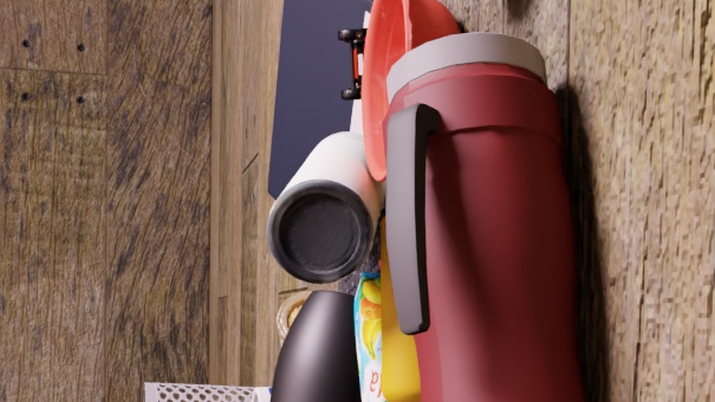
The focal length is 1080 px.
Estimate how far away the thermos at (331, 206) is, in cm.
75.8
